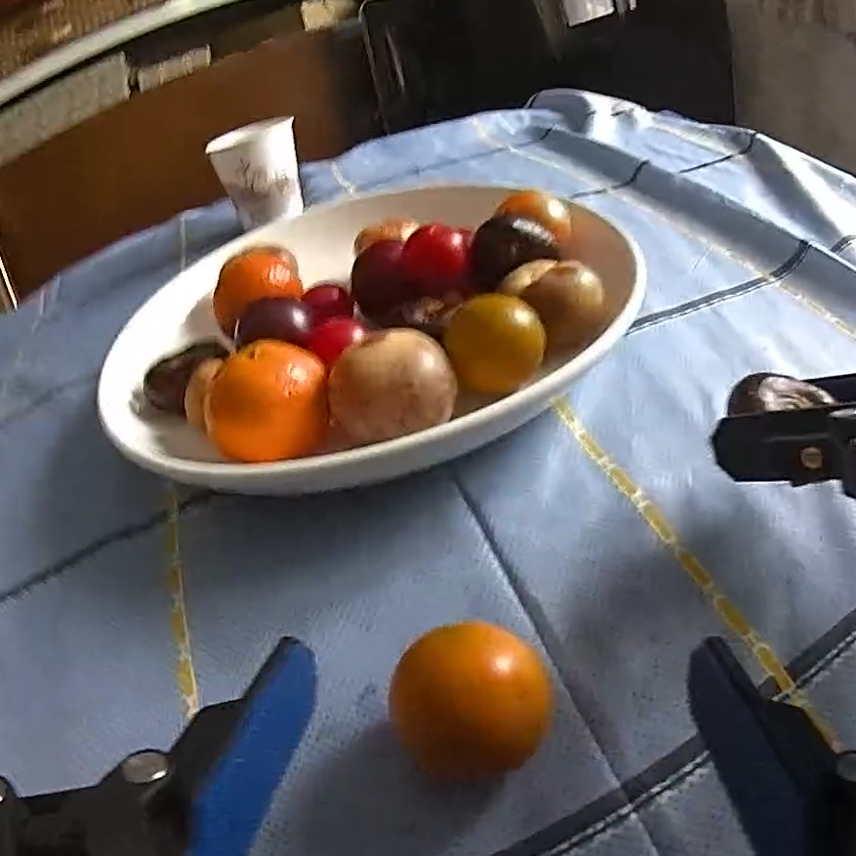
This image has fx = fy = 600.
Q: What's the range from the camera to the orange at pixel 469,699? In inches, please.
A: 4.8
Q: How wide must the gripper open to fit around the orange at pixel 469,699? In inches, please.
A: 1.5
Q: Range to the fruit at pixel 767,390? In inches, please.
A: 6.6
